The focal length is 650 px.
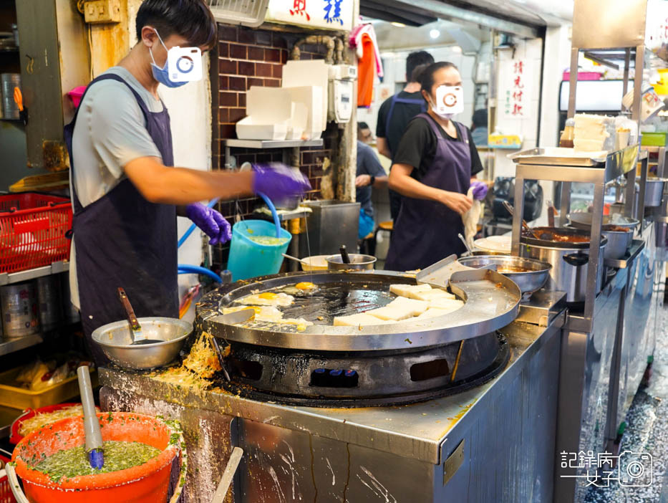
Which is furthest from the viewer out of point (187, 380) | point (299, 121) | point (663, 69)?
point (663, 69)

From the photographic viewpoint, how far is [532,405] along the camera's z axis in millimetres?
2207

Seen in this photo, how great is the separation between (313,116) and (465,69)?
6.56 m

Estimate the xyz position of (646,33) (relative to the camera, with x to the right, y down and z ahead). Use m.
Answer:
(1.75, -1.22, 3.64)

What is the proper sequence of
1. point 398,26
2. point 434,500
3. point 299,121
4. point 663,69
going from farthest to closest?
point 398,26
point 663,69
point 299,121
point 434,500

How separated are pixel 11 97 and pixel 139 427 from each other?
276 cm

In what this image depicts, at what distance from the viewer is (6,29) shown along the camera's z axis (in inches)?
160

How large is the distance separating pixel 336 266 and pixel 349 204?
217cm

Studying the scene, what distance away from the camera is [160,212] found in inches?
95.5

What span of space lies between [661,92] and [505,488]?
438 centimetres

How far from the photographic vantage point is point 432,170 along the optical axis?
3.71 meters

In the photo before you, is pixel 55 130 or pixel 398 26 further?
pixel 398 26

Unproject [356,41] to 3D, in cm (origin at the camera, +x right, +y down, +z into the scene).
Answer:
(17, -159, 493)

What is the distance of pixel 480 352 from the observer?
5.89ft

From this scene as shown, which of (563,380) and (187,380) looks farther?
(563,380)

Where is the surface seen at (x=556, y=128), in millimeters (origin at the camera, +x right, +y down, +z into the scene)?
(3066, -1691, 8977)

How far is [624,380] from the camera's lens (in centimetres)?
378

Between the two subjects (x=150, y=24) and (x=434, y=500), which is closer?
(x=434, y=500)

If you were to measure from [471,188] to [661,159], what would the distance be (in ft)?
6.63

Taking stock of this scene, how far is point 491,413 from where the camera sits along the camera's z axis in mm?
1773

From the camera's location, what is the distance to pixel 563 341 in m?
2.53

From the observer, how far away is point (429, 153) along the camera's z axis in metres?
3.69

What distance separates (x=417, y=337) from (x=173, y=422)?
2.07 ft
